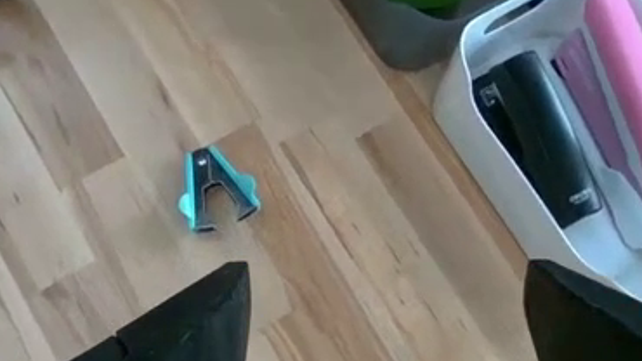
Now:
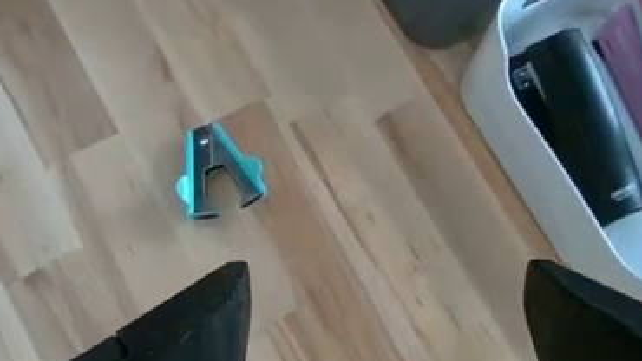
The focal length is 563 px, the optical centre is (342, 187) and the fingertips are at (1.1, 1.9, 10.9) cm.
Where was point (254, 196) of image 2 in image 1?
[249, 210]
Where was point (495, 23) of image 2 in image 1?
[458, 50]
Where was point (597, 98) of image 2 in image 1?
[554, 112]
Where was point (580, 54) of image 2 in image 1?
[537, 74]
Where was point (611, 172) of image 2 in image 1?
[569, 178]
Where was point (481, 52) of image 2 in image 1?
[449, 75]
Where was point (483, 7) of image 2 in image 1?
[448, 36]
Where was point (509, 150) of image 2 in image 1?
[477, 161]
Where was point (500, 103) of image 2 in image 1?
[467, 119]
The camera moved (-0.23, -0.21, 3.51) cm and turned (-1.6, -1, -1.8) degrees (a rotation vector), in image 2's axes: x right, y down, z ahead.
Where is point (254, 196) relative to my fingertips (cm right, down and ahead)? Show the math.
In image 1: (249, 210)
Lens distortion: small
With the camera's turn undone = (249, 210) rotated by (1.6, 1, 1.8) degrees = (259, 191)
Shift in x = 259 − 254 = 5 px, too small to triangulate
Depth by eye ≈ 30.5 cm
Right of the camera = (x − centre x) × depth / focal length = (254 − 342) × 30.5 / 563 = -4.8 cm
Down from the camera = (y − centre y) × depth / focal length = (196 − 187) × 30.5 / 563 = 0.5 cm
Offset = (right, down, depth) − fingertips = (-4.8, 0.5, 30.5) − (1.1, 1.9, 10.9) = (-5.9, -1.4, 19.6) cm
Between the fingers? no
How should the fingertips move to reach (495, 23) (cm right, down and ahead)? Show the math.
In image 1: (458, 50)
Lens distortion: small
With the camera's turn undone = (458, 50) rotated by (1.6, 1, 1.8) degrees = (474, 37)
Shift in x = 474 − 495 = -21 px
Pixels from centre = 474 − 342 = 132 px
Depth = (focal length × move right − pixels from centre × move ahead) / shift = (563 × (-0.23) − 132 × 3.51) / (-21) = (-129.49 − 463.32) / (-21) = -592.81 / (-21) = 28.2 cm
Right of the camera = (x − centre x) × depth / focal length = (495 − 342) × 28.2 / 563 = 7.7 cm
Down from the camera = (y − centre y) × depth / focal length = (23 − 187) × 28.2 / 563 = -8.2 cm
Offset = (right, down, depth) − fingertips = (7.7, -8.2, 28.2) − (1.1, 1.9, 10.9) = (6.6, -10.1, 17.3) cm
Between the fingers? no
